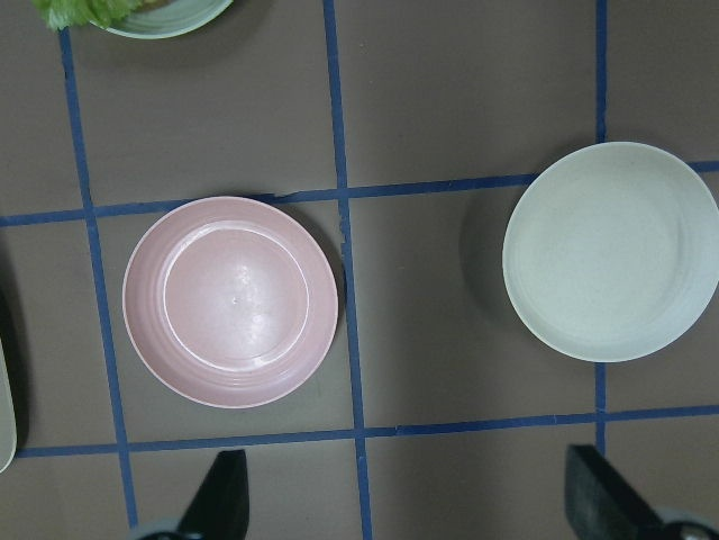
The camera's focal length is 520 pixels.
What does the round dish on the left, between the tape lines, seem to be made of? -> Glossy plastic or ceramic
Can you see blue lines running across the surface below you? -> Yes, blue lines form a grid across the surface.
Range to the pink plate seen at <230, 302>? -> Roughly 50.7 centimeters.
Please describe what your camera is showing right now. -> I see a pink plate and a white dish on a grey-brown surface marked with a blue grid, with some leafy green on a dish at the top, part of another pale item at the left edge, and my dark gripper fingers at the bottom.
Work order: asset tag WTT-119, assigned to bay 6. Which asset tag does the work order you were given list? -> WTT-119
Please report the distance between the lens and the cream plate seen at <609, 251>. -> The camera is 49.0 centimeters from the cream plate seen at <609, 251>.
